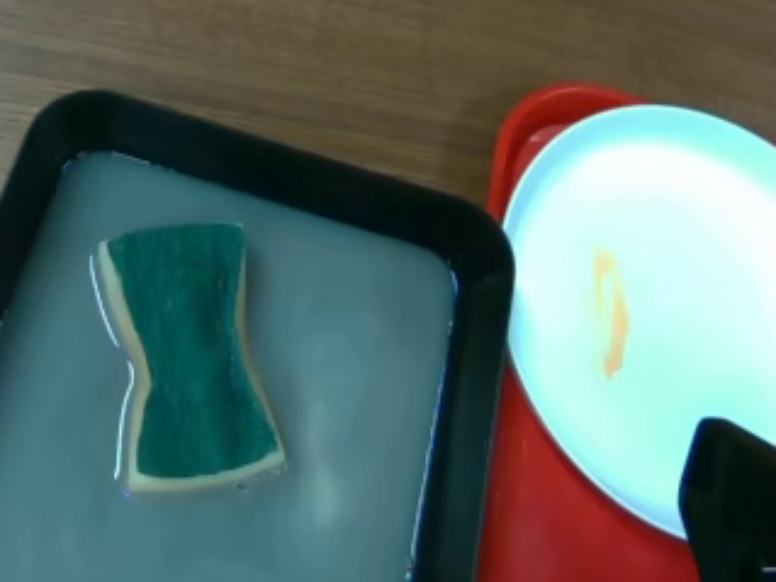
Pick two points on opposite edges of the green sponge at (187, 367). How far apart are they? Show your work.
True size ≈ 9.1 cm
Edges: (164, 227), (207, 486)
Size in the image = √((207 − 164)² + (486 − 227)²) = 263 px
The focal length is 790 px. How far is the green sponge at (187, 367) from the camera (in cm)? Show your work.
Distance from the camera = focal length × true size ÷ size in the image = 790 × 9.1 ÷ 263 = 27.3 cm
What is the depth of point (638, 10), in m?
0.413
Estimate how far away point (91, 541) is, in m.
0.273
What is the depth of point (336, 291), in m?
0.321
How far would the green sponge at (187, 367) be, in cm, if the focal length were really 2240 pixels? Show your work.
Distance from the camera = focal length × true size ÷ size in the image = 2240 × 9.1 ÷ 263 = 77.5 cm
